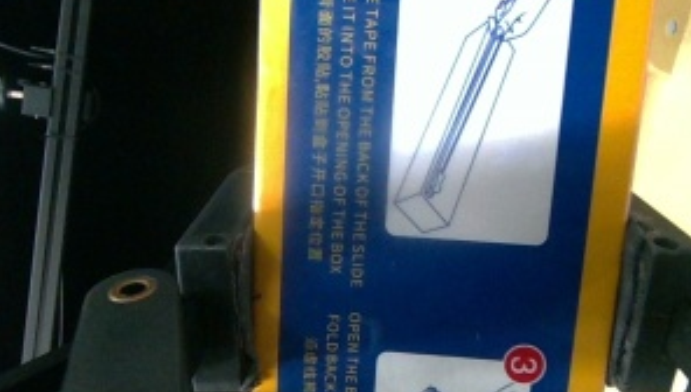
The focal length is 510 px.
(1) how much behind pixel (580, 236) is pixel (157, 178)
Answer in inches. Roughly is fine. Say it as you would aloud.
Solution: thirty-two inches
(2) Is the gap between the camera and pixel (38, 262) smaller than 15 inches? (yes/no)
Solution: no
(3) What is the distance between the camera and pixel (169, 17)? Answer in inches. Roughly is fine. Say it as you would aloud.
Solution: thirty-three inches
